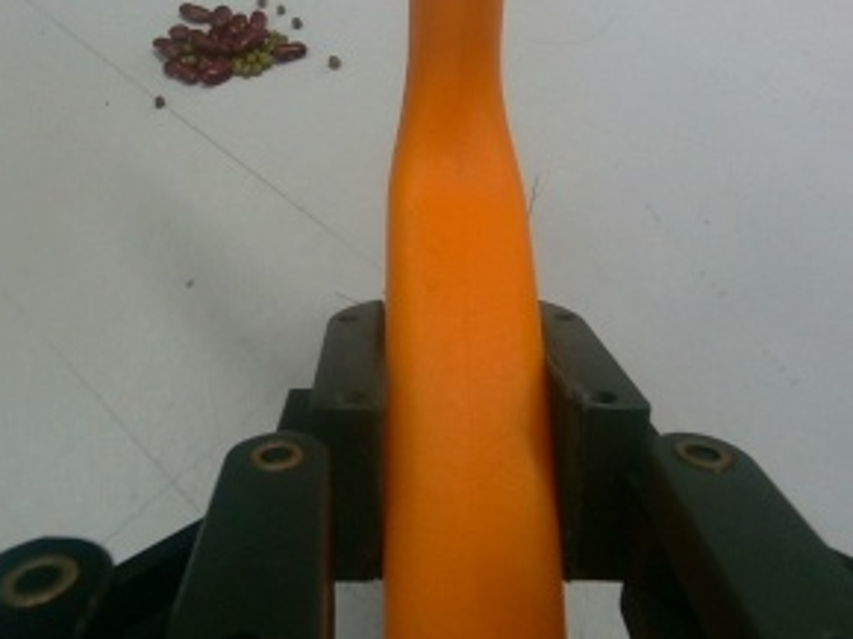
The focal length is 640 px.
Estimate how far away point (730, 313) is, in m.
0.210
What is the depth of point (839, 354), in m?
0.203
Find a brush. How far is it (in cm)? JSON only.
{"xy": [463, 407], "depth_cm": 8.4}
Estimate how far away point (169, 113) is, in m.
0.256
